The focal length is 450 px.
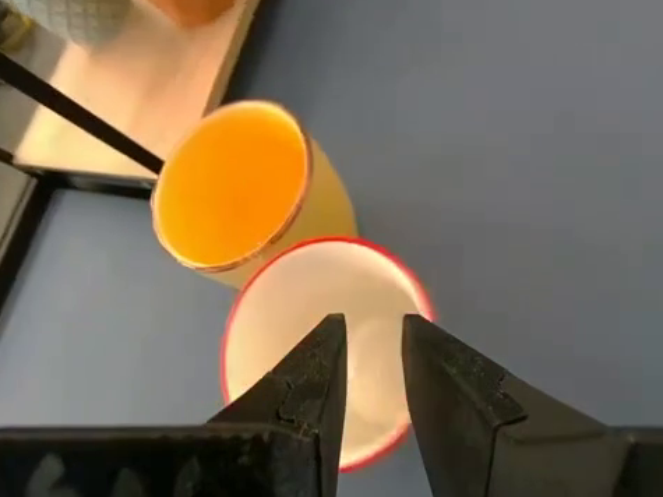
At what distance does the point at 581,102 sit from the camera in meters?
0.268

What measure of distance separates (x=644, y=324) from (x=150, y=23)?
1.366ft

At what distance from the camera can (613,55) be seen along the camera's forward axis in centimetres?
26.9

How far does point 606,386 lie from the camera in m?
0.218

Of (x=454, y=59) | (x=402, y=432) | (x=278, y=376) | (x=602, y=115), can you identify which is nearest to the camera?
(x=278, y=376)

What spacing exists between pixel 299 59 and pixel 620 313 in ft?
0.954

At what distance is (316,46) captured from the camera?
365 millimetres

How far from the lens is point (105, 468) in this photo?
3.6cm

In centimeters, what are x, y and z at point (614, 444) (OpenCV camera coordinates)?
(2.3, 1.6, 3.6)

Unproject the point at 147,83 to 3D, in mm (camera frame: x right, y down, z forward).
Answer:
(-146, -131, 357)

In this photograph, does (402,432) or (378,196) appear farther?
(378,196)

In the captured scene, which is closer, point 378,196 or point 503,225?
point 503,225

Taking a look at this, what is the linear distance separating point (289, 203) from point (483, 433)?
0.232 metres

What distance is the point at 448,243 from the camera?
0.271 meters

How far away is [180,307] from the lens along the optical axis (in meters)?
0.333

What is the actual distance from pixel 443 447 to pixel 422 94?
0.278m

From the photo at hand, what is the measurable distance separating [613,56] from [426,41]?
0.395 ft

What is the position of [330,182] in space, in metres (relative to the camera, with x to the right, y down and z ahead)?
(-0.001, -0.032, 0.222)

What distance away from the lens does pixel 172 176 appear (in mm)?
233

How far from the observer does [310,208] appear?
200mm

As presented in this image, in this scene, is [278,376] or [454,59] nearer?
[278,376]

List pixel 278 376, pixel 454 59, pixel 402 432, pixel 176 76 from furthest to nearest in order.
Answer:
pixel 176 76 > pixel 454 59 > pixel 402 432 > pixel 278 376

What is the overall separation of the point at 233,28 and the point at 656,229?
0.306m
